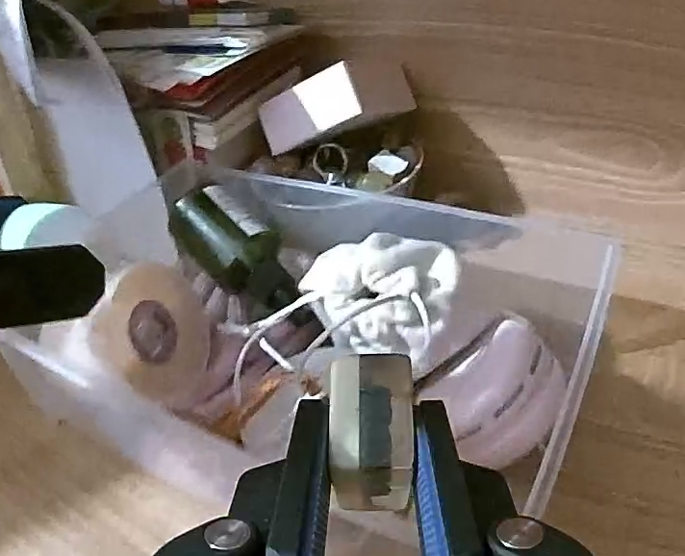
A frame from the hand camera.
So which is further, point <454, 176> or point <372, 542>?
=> Point <454, 176>.
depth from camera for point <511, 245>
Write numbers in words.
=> Twenty-six centimetres.
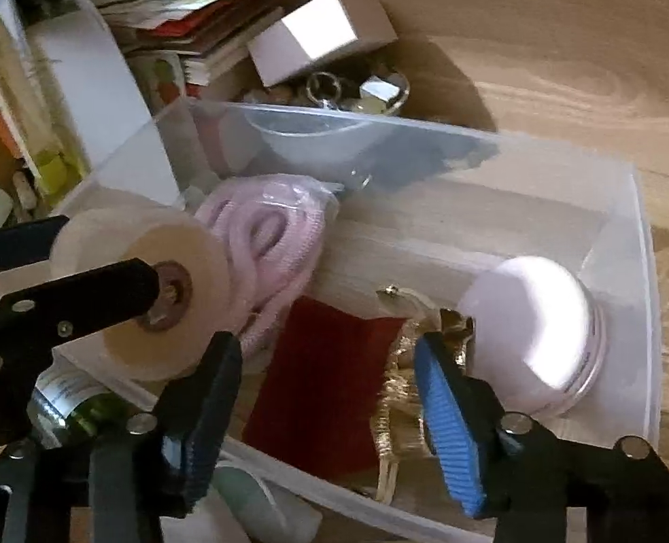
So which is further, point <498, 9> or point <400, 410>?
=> Point <498, 9>.
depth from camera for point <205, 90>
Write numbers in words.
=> Twenty-two centimetres.
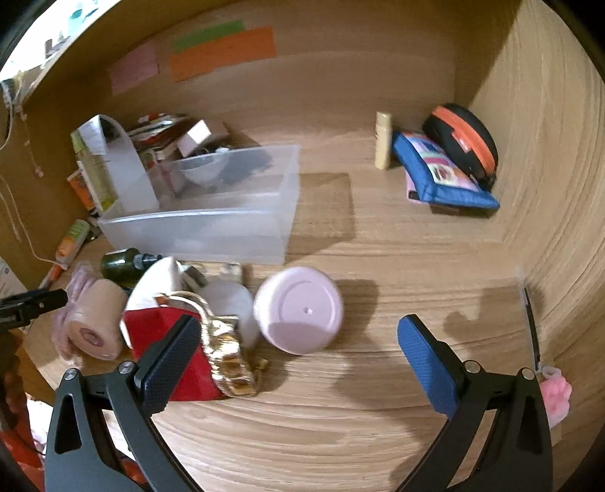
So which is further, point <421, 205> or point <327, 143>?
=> Point <327, 143>.
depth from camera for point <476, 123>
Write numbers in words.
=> Twenty centimetres.
